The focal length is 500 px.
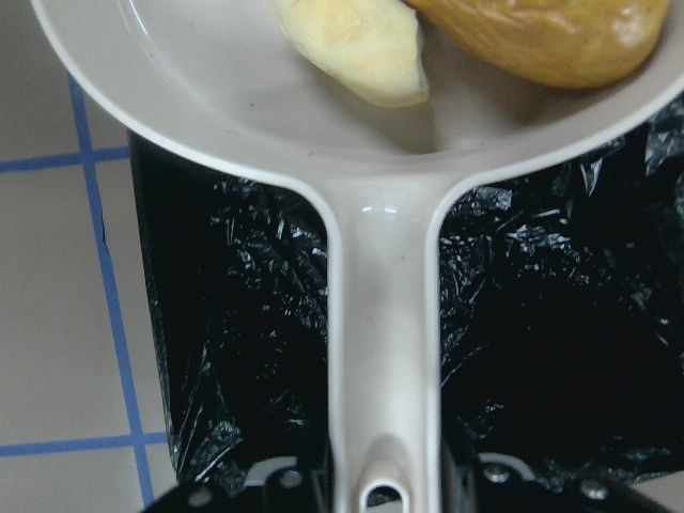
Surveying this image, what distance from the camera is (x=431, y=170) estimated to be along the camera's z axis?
14.1 centimetres

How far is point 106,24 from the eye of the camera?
0.544 feet

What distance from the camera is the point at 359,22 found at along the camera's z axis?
0.564ft

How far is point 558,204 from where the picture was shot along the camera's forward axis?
278mm

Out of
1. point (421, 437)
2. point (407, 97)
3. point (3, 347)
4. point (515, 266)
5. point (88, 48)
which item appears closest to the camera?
point (421, 437)

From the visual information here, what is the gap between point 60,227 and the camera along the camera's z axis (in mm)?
396

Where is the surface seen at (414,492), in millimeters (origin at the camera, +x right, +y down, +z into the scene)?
(18, 60, 128)

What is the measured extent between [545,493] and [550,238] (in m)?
0.206

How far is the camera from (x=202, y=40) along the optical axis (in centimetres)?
18.7

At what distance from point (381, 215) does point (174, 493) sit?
8.2 cm

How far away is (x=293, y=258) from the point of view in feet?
0.961

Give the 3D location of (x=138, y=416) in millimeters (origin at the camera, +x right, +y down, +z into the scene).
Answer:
(-171, 132, 414)

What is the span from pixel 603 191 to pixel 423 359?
0.658 ft

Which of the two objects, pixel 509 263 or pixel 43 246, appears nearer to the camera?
pixel 509 263

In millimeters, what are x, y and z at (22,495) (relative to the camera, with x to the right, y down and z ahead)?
(-278, 206, 426)

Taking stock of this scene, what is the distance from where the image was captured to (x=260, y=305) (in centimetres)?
29.7

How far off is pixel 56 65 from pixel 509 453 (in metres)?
0.424

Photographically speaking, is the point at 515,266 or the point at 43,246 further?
the point at 43,246

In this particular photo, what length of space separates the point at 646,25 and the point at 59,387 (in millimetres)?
460

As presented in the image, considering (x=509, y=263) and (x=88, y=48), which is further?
(x=509, y=263)

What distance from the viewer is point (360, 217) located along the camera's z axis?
136 mm

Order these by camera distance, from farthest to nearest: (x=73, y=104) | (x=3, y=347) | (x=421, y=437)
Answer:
(x=3, y=347)
(x=73, y=104)
(x=421, y=437)

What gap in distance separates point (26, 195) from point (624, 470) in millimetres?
461
